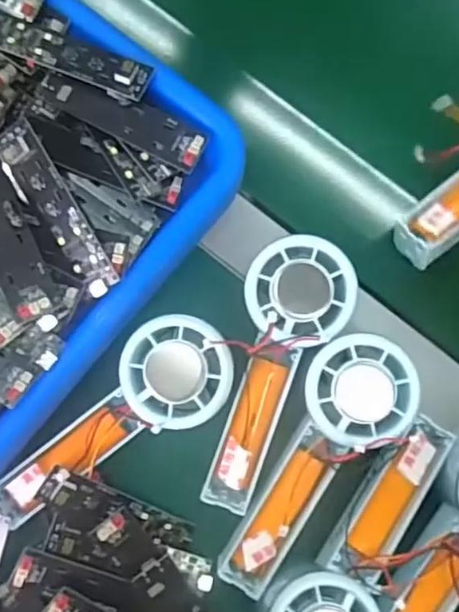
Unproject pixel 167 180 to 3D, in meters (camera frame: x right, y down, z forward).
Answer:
(-0.033, -0.067, 0.323)

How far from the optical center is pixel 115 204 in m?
0.32

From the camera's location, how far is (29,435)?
1.041 ft

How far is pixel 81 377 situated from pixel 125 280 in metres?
0.06

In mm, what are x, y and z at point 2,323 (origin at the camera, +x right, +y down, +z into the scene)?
(-111, 8, 295)

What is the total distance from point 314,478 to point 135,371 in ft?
0.37

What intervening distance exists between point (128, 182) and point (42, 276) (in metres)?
0.07

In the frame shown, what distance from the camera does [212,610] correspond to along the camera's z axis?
0.34 metres

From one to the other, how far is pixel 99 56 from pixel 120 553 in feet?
0.88

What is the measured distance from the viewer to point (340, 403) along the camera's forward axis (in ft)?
1.03

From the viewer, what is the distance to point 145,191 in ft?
1.04

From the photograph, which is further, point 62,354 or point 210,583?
point 210,583

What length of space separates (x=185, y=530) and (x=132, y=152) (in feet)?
0.70

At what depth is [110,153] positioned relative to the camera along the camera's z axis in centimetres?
32.3

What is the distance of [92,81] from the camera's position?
1.043ft

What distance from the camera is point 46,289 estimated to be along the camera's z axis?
0.30m

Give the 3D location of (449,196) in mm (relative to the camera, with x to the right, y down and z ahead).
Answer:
(129, -64, 362)

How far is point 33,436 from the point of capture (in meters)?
0.32

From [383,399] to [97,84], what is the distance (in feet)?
0.72
